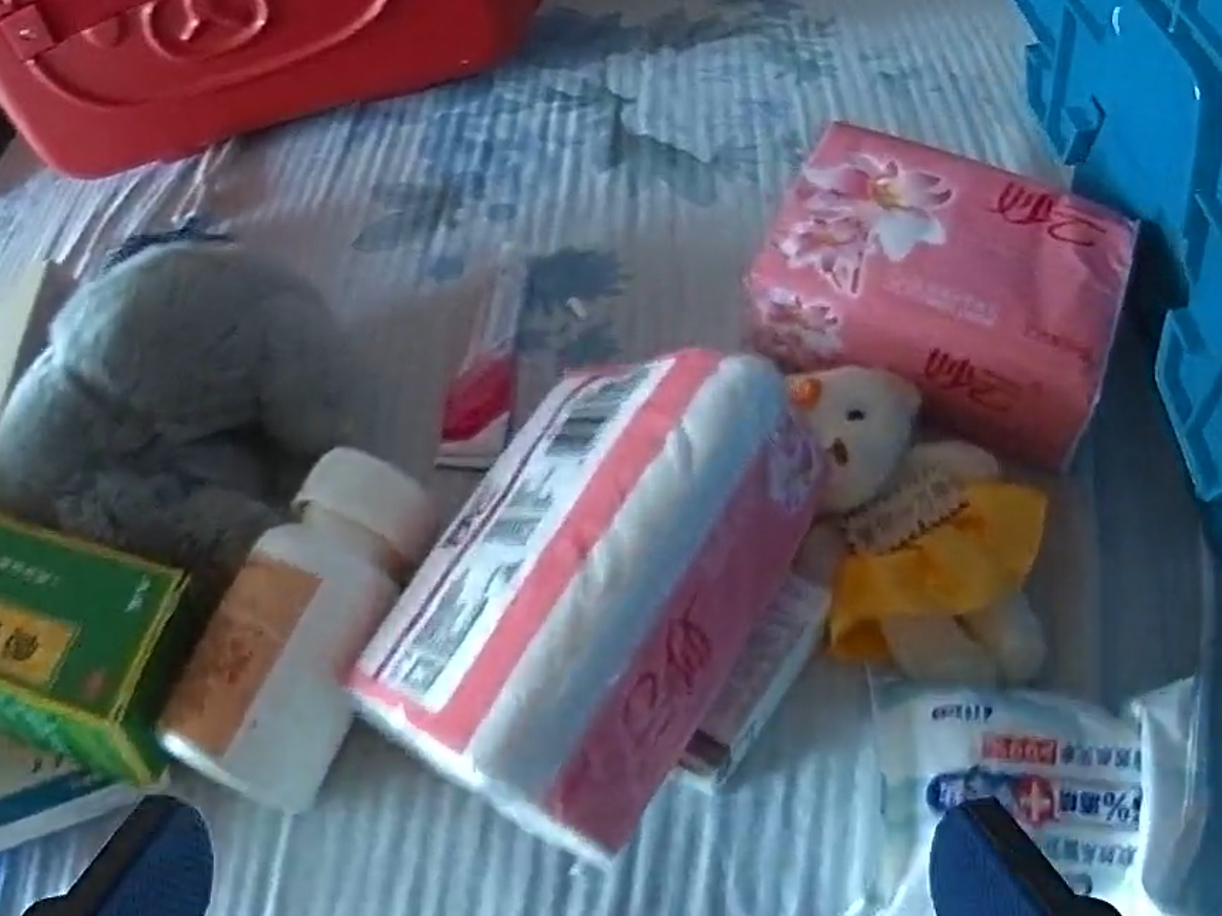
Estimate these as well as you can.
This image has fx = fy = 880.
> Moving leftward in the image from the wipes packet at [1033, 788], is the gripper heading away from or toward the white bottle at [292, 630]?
toward
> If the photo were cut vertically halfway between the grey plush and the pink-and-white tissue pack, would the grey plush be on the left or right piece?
left
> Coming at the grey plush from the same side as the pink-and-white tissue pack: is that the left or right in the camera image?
right
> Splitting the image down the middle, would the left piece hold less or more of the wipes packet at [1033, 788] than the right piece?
less
